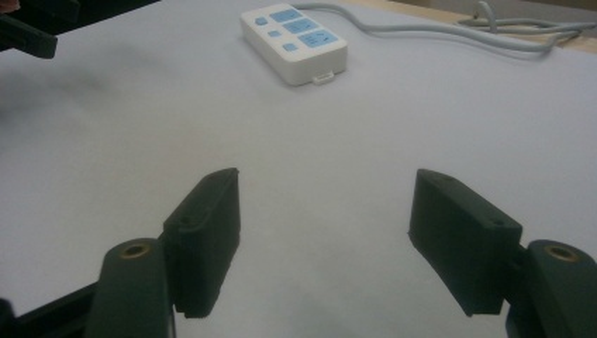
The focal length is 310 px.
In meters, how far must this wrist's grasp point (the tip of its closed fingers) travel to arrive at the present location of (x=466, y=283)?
0.055

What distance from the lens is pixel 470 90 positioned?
291 millimetres

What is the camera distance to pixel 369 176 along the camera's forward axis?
22.6 centimetres

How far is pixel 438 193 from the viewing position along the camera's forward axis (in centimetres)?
8.5

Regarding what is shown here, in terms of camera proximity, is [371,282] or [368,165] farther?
[368,165]

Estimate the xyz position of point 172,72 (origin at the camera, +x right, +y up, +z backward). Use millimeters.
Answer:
(-150, 115, -364)

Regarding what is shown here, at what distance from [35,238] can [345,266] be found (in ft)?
0.694

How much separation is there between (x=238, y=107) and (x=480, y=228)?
0.862ft

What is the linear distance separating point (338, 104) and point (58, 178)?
0.818ft

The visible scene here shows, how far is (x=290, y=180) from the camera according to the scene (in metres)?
0.229

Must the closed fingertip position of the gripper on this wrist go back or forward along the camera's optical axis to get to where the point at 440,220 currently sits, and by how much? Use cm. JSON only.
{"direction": "back", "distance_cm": 2.8}

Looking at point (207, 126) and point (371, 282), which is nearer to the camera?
point (371, 282)

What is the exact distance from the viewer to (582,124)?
0.247 metres

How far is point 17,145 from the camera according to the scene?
0.935ft

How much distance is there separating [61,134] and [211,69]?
6.55 inches

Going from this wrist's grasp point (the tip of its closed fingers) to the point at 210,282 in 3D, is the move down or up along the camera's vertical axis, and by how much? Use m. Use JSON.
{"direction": "down", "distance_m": 0.020}

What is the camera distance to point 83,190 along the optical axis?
0.238 meters

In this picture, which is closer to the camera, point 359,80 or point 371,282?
point 371,282

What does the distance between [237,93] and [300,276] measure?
0.211 meters

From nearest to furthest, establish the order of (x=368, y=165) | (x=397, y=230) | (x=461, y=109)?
(x=397, y=230)
(x=368, y=165)
(x=461, y=109)

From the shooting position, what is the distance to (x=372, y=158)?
0.239 metres

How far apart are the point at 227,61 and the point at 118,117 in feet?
0.459

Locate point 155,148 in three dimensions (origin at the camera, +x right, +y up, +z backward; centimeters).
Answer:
(-12.5, 1.8, -26.7)

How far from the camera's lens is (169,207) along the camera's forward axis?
0.220 metres

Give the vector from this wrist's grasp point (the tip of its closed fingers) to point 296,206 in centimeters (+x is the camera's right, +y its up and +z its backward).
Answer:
(-1.0, -1.9, -10.1)

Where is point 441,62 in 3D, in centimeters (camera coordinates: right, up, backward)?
(15.5, 11.5, -33.0)

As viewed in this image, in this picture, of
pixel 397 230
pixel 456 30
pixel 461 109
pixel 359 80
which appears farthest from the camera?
pixel 456 30
